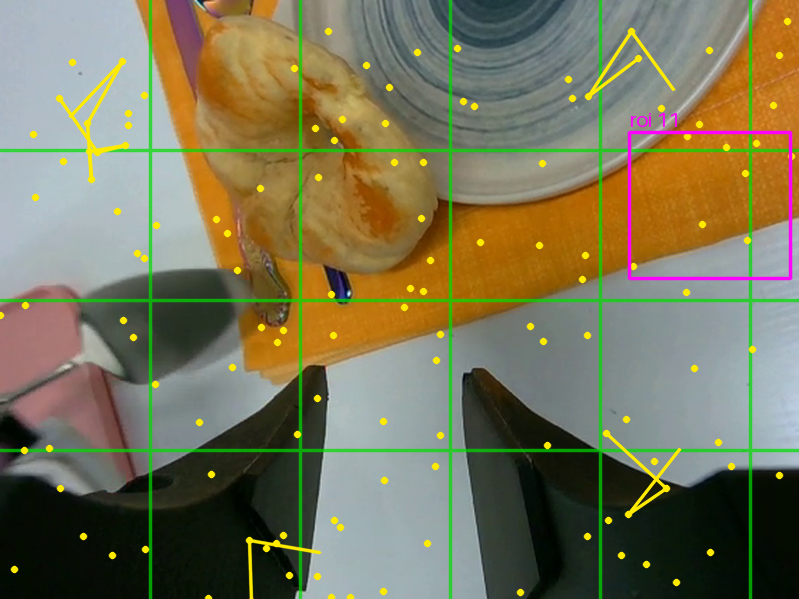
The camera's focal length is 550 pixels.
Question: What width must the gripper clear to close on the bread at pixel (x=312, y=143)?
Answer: Probably around 10.5 cm.

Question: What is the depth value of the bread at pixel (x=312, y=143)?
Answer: Approximately 21.5 cm.

